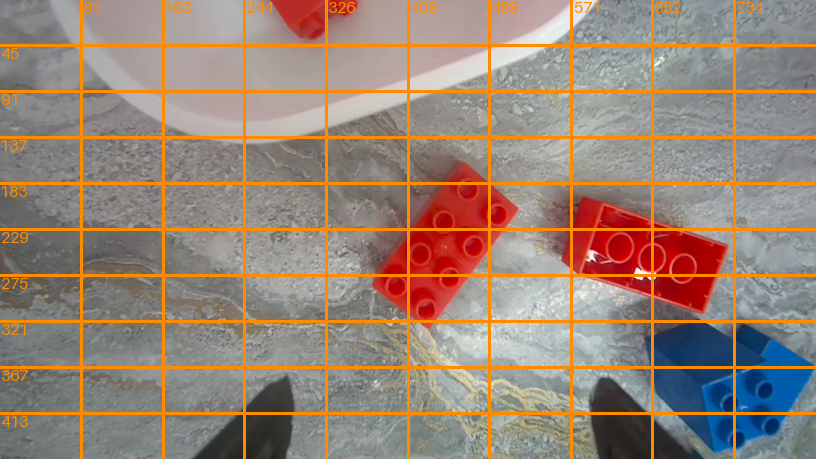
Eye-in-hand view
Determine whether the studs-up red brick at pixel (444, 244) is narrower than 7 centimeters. yes
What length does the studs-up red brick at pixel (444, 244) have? 6.3 centimeters
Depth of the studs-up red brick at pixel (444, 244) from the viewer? 15.9 centimeters
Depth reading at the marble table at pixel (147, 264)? 16.7 centimeters
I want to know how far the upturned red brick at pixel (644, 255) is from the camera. 16.8 centimeters
